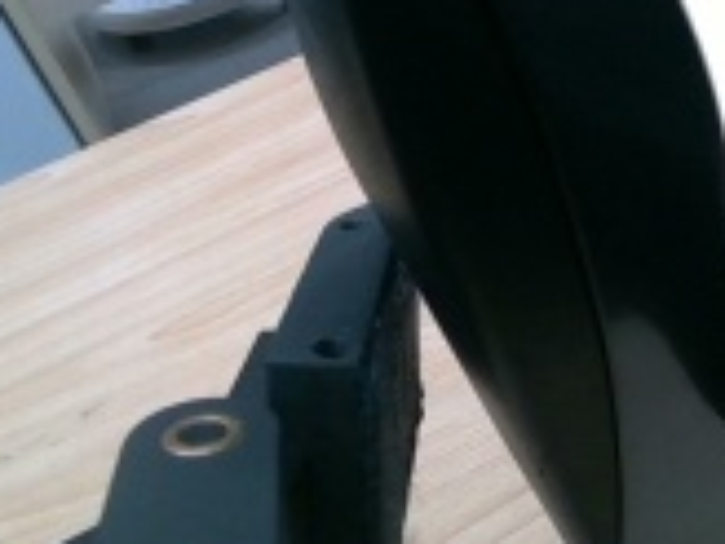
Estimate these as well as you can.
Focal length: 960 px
<question>How far is the spot at pixel (691, 227) from me, looking through this camera?
[A] 3.7 cm
[B] 7.4 cm</question>
<answer>B</answer>
<question>Is it the spot at pixel (90, 364) or the spot at pixel (117, 157) that's closer to the camera?
[A] the spot at pixel (117, 157)
[B] the spot at pixel (90, 364)</question>
<answer>B</answer>
<question>distance from camera to the spot at pixel (554, 475)?
[A] 8.7 cm
[B] 17.5 cm
[C] 34.9 cm
[D] 69.8 cm</question>
<answer>A</answer>
<question>How far are the spot at pixel (95, 223) and the spot at pixel (90, 364) from each other?
[A] 5.0 cm
[B] 20.9 cm
[C] 10.2 cm
[D] 2.4 cm</question>
<answer>C</answer>
<question>How far would I have to move to get from the spot at pixel (554, 475) to the spot at pixel (117, 157) in a straight line?
[A] 128.6 cm
[B] 48.4 cm
[C] 29.7 cm
[D] 78.9 cm</question>
<answer>B</answer>
<question>Work out how far the spot at pixel (691, 227) is from the spot at pixel (232, 139).
[A] 32.6 cm
[B] 45.8 cm</question>
<answer>B</answer>
